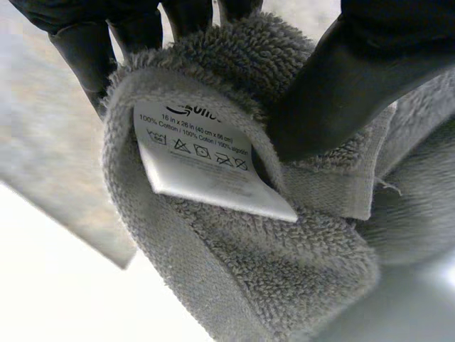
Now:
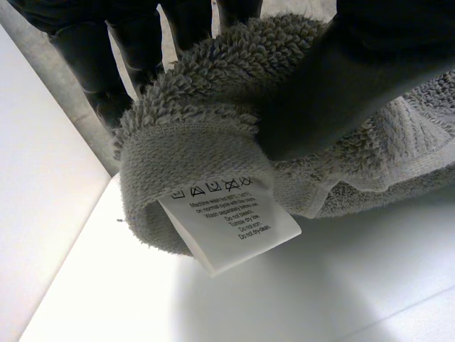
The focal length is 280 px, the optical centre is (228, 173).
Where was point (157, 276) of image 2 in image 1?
out of view
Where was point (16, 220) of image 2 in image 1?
out of view
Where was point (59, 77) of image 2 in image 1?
[54, 201]
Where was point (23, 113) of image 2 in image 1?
[31, 248]
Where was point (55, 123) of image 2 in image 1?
[61, 243]
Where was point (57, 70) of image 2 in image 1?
[51, 195]
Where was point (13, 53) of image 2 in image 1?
[12, 197]
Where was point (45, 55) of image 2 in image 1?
[38, 187]
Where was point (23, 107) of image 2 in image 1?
[31, 242]
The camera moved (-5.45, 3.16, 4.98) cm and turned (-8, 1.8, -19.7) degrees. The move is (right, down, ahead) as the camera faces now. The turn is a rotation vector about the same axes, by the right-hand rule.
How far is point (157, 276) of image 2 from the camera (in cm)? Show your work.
Same point in image 1: out of view, so can't triangulate
Depth by eye ≈ 24.7 cm
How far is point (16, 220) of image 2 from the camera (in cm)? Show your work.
Same point in image 1: out of view, so can't triangulate
Depth by eye ≈ 32.9 cm
